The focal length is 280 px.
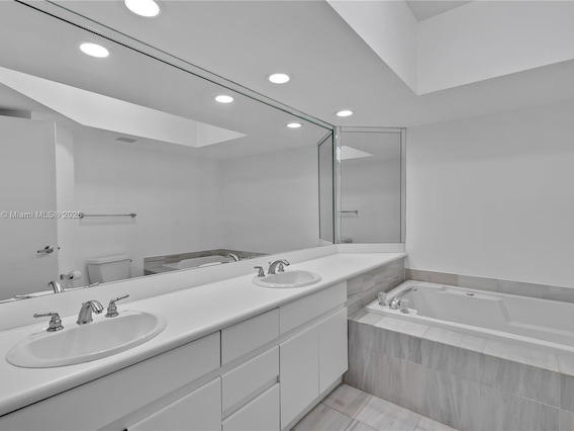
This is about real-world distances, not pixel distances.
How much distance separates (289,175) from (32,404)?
6.88 ft

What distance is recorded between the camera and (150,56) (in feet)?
4.97

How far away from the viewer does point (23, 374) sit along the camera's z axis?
0.74m

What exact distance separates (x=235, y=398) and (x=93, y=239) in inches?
38.4

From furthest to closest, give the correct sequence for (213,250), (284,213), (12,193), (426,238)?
(426,238) > (284,213) > (213,250) > (12,193)

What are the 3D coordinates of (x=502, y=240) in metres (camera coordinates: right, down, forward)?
(1.92, 0.22, 2.60)

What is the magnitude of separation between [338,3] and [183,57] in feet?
2.81

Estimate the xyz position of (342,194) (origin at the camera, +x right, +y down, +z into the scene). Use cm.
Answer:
(58, -22, 302)

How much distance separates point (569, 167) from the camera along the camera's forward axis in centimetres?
233

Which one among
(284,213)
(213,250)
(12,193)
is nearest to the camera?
(12,193)

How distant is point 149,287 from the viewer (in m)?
1.47

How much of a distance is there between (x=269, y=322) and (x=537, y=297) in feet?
7.97

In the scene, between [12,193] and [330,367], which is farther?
[330,367]

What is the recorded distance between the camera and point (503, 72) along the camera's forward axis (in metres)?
1.86

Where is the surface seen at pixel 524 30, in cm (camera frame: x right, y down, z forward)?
(146, -114, 180)

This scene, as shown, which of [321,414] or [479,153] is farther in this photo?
[479,153]

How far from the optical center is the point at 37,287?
1132mm

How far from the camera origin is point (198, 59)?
1.57m

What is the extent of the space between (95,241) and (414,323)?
2097 millimetres

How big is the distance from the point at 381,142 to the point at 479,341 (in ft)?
6.72

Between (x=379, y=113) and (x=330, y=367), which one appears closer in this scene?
(x=330, y=367)

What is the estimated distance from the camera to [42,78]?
1.18 metres

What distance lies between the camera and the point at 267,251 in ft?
7.35
